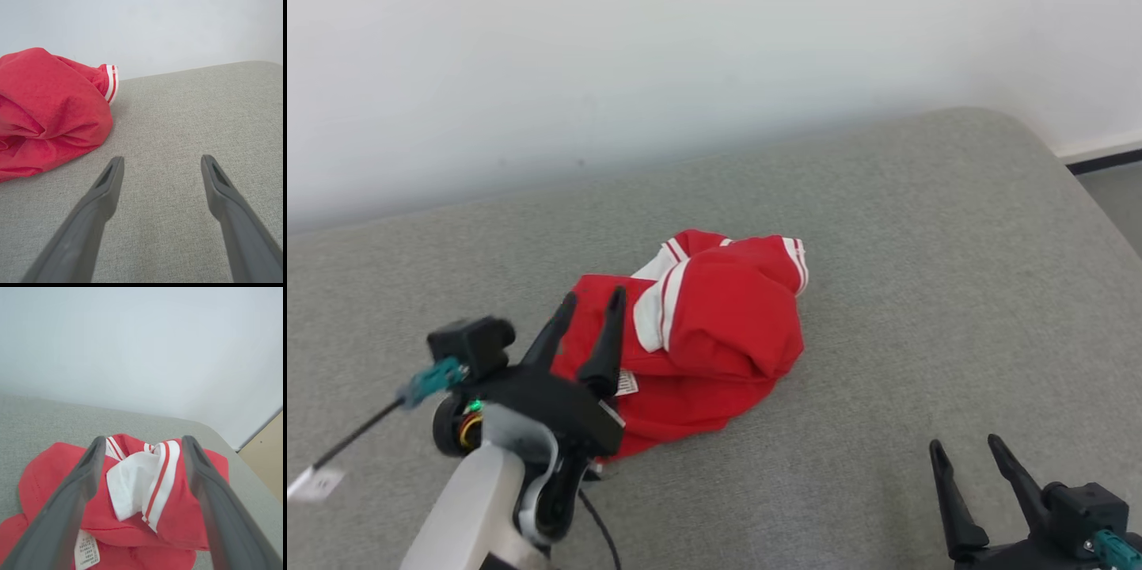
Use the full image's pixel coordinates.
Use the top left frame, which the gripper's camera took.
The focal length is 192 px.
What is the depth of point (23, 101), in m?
0.185
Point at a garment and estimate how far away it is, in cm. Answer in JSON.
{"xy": [34, 117], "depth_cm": 19.3}
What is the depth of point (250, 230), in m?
0.067
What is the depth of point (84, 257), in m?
0.063
